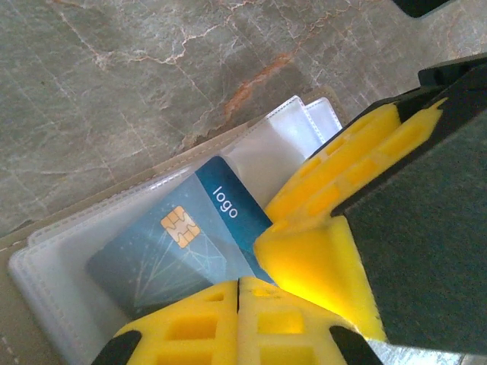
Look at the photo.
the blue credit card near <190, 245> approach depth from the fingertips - 11 mm.
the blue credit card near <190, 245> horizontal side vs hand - Left.
